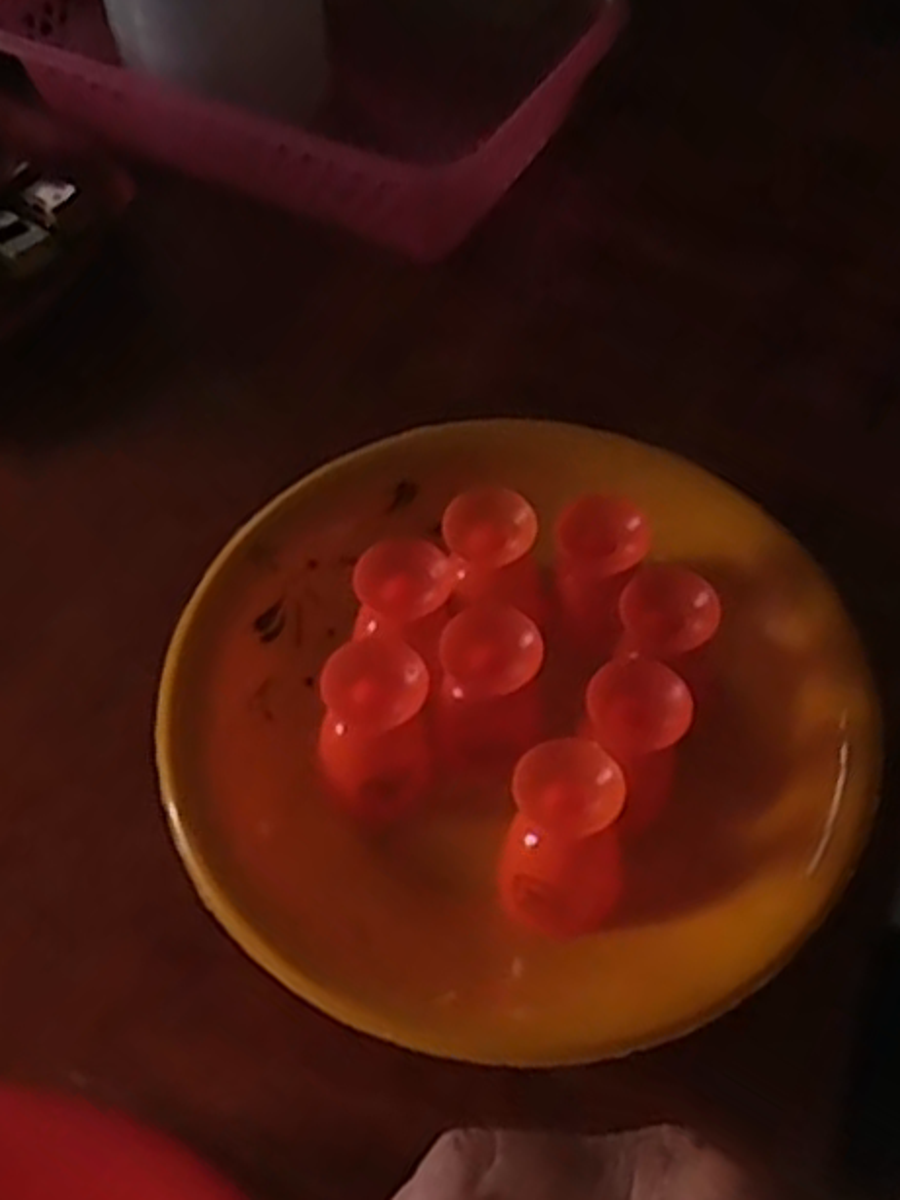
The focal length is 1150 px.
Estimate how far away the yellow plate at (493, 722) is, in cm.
41.5
